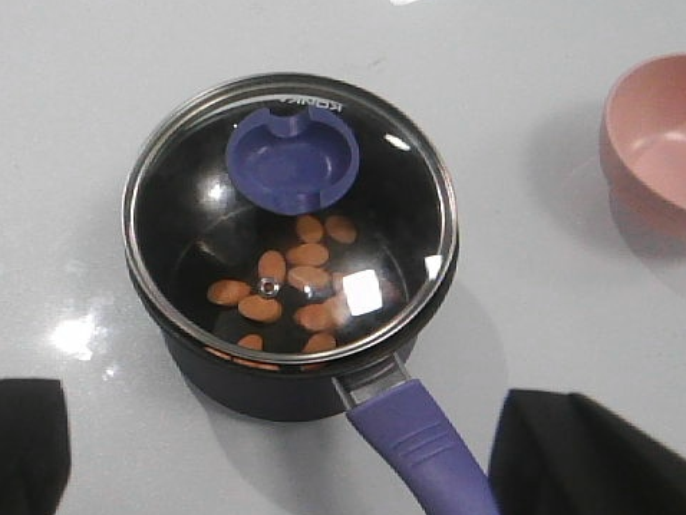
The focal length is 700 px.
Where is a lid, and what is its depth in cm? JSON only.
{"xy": [292, 207], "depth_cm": 31.0}
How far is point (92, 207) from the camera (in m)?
0.478
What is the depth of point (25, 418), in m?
0.092
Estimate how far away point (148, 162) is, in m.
0.371
